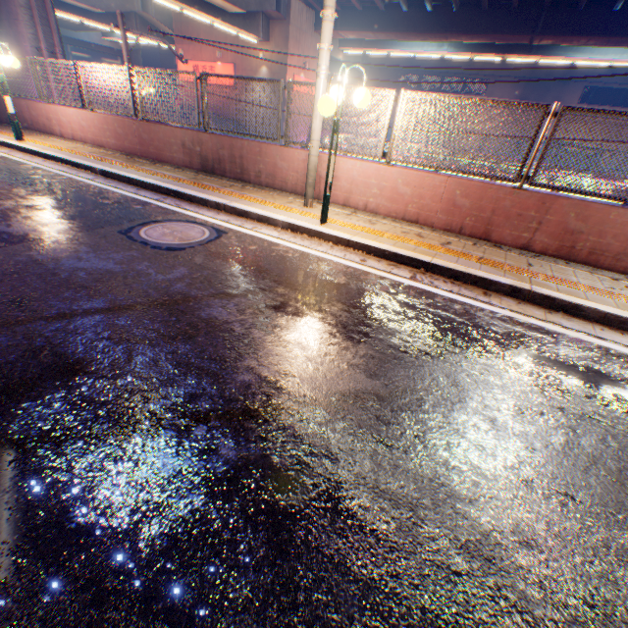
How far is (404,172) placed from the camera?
6.27 meters

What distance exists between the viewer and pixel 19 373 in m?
2.30

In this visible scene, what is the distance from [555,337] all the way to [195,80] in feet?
30.0

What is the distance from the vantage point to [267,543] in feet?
5.16

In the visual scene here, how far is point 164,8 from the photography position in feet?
93.6

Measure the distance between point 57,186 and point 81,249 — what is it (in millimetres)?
3870

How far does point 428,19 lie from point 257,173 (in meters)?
24.1

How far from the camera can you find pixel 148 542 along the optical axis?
152 cm

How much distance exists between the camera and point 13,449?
1.82 meters

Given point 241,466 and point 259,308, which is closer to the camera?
point 241,466

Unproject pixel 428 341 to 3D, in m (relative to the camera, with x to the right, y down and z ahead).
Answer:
(1.20, 0.29, 3.30)

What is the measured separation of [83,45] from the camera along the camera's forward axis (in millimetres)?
42688

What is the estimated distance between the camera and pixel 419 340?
10.9ft

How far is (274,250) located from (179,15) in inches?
1375

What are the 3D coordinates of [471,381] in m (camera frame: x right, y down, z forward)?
(1.42, 0.61, 2.84)

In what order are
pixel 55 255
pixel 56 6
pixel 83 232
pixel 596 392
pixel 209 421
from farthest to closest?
pixel 56 6 > pixel 83 232 > pixel 55 255 > pixel 596 392 > pixel 209 421

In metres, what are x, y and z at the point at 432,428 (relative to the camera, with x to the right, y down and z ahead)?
(0.88, 0.85, 2.32)

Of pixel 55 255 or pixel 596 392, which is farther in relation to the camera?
pixel 55 255

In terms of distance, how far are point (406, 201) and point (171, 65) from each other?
2859 inches

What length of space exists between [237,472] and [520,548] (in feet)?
5.28

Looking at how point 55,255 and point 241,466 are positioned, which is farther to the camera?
point 55,255

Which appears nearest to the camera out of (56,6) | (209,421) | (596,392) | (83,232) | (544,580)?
(544,580)

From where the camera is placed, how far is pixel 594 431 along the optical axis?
98.2 inches
